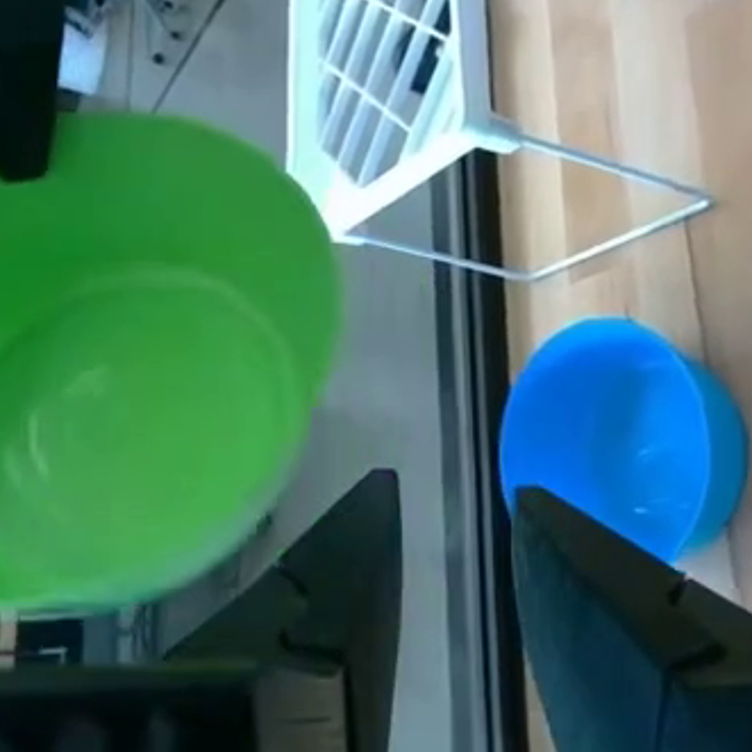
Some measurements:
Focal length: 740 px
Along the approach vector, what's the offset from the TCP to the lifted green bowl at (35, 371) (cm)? 8.4 cm.
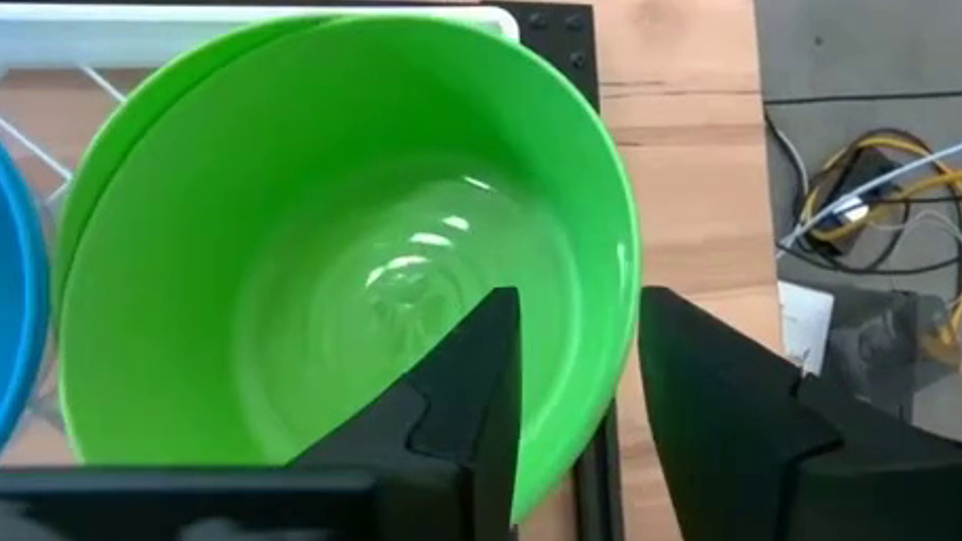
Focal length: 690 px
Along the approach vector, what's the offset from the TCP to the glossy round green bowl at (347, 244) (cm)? 6.6 cm.
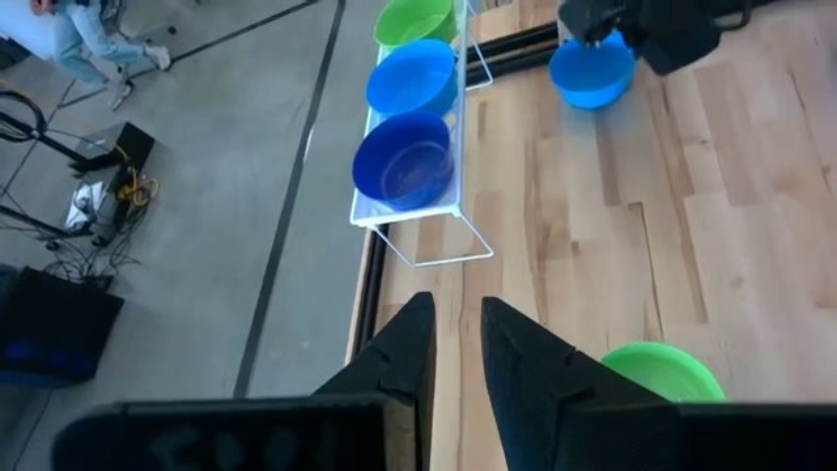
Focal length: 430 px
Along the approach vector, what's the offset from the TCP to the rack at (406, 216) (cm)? 35.0 cm.
